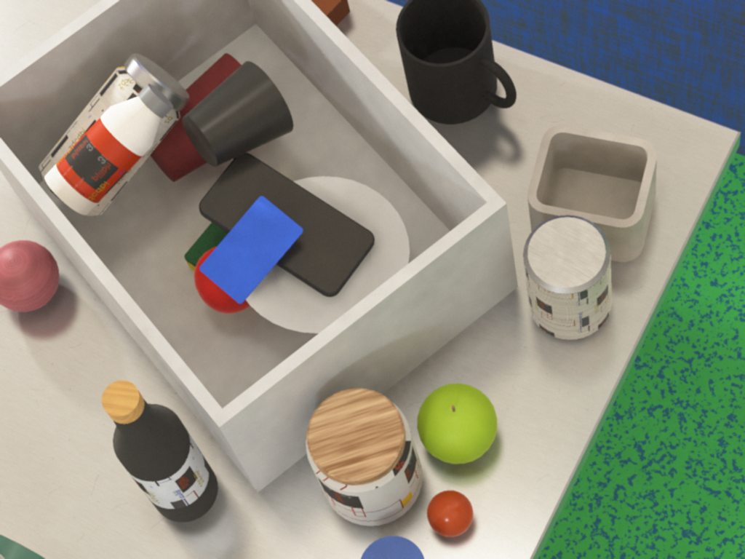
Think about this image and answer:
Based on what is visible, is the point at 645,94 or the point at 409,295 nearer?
the point at 409,295

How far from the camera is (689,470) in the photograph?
2.283 metres

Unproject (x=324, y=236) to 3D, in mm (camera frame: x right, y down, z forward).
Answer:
(-42, -38, 1647)

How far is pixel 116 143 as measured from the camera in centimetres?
161.3

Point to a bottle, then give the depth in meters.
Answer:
[159, 454], 1.506 meters

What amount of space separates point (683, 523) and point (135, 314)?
0.955 meters

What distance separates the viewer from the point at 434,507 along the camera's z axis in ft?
5.185

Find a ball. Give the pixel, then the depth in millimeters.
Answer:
[27,276], 1694 millimeters

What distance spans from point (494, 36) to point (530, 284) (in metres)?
0.953

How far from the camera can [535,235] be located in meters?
1.591

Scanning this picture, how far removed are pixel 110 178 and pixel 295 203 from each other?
164 millimetres

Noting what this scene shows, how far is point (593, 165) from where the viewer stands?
1715 mm

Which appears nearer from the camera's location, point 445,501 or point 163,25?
point 445,501

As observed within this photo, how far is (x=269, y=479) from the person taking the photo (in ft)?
5.380

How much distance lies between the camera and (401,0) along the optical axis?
2.529 meters

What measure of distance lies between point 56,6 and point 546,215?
0.575 metres

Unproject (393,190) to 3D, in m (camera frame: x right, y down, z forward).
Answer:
(0.020, -0.084, 1.747)

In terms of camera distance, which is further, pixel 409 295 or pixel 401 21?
pixel 401 21

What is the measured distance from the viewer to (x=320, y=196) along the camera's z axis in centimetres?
167.5
